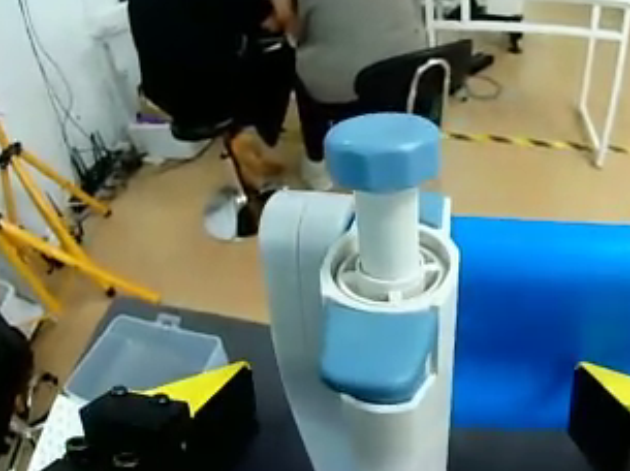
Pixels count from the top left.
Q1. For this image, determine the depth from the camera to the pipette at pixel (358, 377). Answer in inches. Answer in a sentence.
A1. The range from the camera to the pipette at pixel (358, 377) is 2.5in.

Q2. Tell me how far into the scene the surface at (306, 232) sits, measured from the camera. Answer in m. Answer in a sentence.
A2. The depth of the surface at (306, 232) is 0.101m.

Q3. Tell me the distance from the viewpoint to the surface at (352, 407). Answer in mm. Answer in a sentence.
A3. Along the camera's viewing axis, the surface at (352, 407) is 80mm out.

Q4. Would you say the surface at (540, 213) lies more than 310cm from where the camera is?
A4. no

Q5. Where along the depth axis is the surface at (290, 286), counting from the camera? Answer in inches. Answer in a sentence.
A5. The distance between the lens and the surface at (290, 286) is 4.2in.

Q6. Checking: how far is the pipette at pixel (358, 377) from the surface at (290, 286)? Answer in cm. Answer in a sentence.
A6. distance from the pipette at pixel (358, 377) to the surface at (290, 286) is roughly 4.5cm

